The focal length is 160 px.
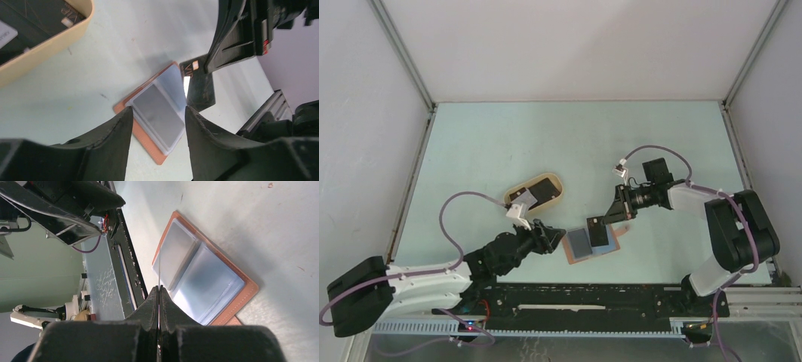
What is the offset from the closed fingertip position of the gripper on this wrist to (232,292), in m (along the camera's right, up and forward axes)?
(0.073, -0.003, 0.011)

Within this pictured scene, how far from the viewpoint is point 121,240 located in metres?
0.42

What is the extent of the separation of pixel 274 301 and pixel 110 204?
0.23 metres

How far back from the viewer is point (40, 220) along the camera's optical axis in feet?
0.69

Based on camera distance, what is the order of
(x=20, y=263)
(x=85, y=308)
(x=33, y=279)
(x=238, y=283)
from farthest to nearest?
(x=33, y=279) → (x=20, y=263) → (x=85, y=308) → (x=238, y=283)

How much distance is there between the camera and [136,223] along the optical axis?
349 millimetres

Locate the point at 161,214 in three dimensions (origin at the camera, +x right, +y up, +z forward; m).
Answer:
(0.000, 0.096, 0.272)

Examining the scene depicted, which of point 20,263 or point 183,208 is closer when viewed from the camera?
point 183,208

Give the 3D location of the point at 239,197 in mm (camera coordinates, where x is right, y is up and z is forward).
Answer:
(78, 73, 160)

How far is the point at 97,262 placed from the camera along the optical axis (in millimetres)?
630

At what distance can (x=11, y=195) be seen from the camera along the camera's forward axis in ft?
0.60

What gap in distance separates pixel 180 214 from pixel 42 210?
17.5cm

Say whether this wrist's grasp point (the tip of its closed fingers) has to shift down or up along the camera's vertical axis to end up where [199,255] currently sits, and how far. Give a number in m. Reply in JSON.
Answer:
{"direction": "up", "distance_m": 0.037}

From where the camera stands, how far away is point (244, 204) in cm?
15.6

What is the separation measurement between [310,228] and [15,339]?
2150mm

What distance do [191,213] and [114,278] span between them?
32.3 centimetres

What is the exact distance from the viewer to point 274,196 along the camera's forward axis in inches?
5.31

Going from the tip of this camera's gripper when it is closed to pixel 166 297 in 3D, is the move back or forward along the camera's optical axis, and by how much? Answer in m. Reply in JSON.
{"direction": "back", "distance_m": 0.037}

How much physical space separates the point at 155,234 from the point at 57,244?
1510 millimetres

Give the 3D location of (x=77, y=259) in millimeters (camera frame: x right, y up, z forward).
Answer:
(-847, 117, 1641)

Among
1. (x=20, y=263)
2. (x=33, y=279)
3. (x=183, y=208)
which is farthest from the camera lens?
(x=33, y=279)

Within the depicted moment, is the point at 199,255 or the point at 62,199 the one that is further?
the point at 62,199

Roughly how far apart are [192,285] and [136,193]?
24.7cm

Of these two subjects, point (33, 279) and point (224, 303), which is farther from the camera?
point (33, 279)

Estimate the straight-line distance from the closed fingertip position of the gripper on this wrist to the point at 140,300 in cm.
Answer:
20.3

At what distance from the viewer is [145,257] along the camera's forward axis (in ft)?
1.06

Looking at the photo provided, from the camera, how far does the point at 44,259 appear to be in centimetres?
149.7
